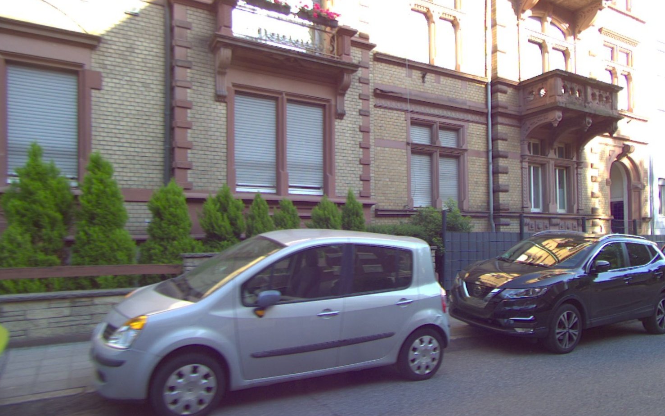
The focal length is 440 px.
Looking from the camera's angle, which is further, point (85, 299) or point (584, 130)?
point (584, 130)

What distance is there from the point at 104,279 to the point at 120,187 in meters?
2.19

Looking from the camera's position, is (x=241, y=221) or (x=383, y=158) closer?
(x=241, y=221)

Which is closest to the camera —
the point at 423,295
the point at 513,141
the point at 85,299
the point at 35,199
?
the point at 423,295

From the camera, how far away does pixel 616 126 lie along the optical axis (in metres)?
16.7

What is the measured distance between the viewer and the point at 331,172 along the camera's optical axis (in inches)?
412

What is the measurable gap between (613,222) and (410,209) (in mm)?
11375

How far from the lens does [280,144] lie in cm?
992

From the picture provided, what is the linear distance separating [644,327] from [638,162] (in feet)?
41.2

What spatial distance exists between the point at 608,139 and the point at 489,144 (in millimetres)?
6441

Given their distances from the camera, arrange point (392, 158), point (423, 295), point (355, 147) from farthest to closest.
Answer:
point (392, 158) → point (355, 147) → point (423, 295)

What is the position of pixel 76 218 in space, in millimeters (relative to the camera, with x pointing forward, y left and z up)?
(7104, 4008, -161)

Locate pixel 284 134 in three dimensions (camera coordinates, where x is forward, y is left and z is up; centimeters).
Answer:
(1014, 108, 158)

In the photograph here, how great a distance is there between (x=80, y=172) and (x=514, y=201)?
11.5 meters

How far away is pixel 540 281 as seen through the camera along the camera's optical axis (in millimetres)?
5783

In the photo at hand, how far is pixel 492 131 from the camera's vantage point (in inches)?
520

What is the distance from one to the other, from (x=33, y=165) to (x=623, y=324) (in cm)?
1008

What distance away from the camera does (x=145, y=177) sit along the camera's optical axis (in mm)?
8806

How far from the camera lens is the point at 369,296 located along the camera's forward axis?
4533mm

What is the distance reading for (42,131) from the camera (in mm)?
8216

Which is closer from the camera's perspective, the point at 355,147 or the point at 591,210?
the point at 355,147

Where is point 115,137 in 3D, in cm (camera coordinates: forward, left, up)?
(857, 408, 127)

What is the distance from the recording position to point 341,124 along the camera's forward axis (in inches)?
422
